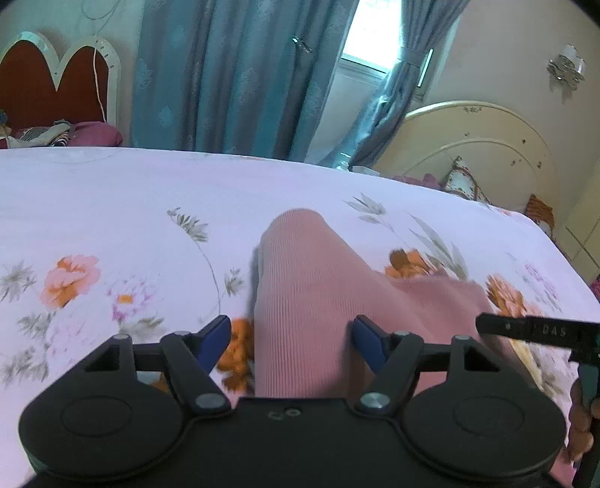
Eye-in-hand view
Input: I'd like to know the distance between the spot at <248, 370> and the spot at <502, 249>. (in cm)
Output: 48.2 centimeters
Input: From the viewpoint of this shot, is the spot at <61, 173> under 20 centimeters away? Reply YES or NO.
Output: NO
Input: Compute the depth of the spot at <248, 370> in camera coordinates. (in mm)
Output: 170 millimeters
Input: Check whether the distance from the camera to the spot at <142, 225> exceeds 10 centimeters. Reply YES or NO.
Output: YES
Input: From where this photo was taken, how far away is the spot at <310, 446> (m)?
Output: 0.047 meters
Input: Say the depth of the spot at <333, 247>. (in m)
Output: 0.205 meters
